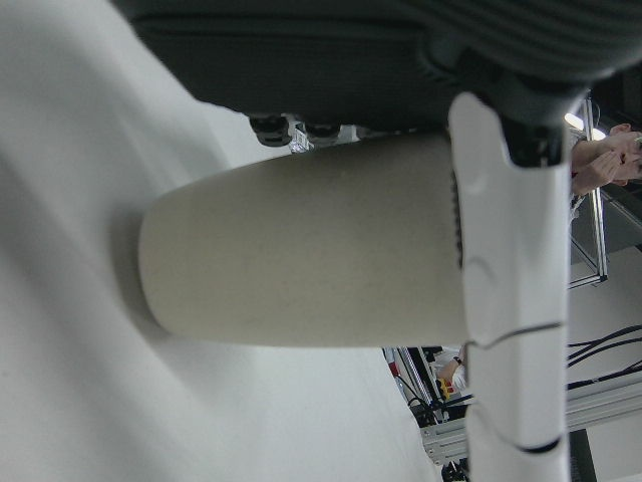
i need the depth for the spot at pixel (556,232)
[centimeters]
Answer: The depth is 7.3cm.
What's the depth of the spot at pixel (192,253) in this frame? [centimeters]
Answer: It's about 13.5cm away.
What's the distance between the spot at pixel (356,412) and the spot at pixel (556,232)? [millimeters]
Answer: Roughly 366mm in a straight line.
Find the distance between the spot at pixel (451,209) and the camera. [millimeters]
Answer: Approximately 108mm.
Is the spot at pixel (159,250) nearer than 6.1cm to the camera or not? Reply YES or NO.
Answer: NO
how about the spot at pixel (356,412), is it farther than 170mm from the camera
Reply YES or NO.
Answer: YES
